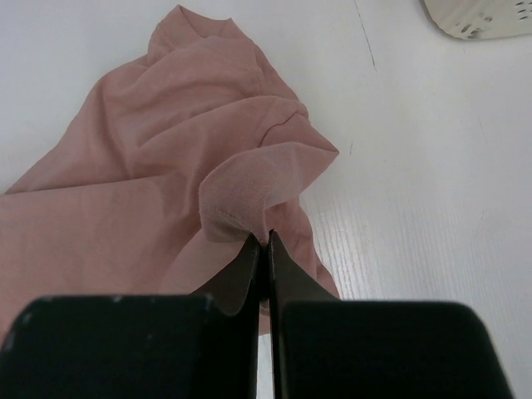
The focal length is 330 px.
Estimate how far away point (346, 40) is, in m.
0.300
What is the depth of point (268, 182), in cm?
17.2
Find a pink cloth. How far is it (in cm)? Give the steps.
Position in the image: (191, 151)
Endpoints: (16, 183), (326, 140)
Apparent span = sqrt((326 - 16)^2 + (183 - 140)^2) = 313 px
Actual span ≈ 25.7 cm
Distance = focal length * actual span / apparent span = 330 * 25.7 / 313 = 27.1 cm
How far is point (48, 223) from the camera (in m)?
0.248
